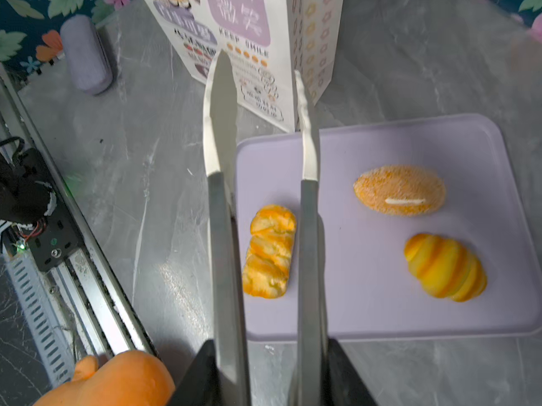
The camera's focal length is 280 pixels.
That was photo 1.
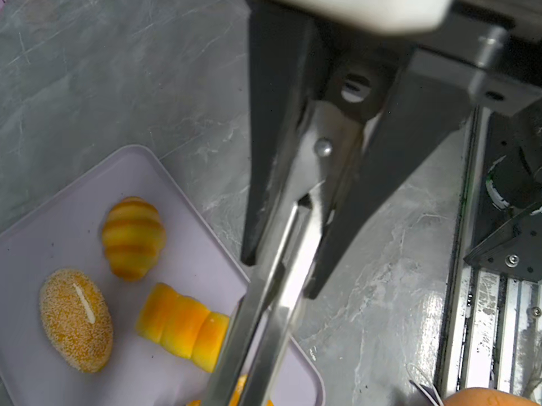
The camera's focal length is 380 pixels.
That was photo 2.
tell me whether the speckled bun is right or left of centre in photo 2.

left

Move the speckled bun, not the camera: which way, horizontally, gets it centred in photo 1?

left

